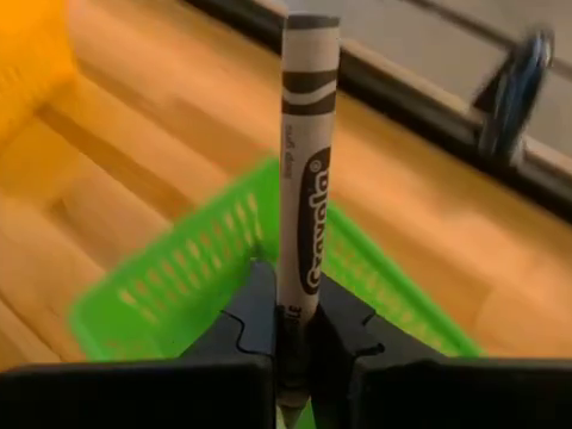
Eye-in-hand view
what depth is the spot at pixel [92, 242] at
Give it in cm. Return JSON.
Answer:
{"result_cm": 21.3}
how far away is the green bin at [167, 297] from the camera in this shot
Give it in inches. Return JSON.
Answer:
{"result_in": 7.2}
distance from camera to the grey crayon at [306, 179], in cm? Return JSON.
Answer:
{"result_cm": 6.6}
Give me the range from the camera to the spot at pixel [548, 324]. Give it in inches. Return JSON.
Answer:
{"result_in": 8.4}
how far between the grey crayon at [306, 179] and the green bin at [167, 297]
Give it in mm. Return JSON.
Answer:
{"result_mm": 139}
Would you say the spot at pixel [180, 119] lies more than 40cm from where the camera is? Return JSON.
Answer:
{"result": false}
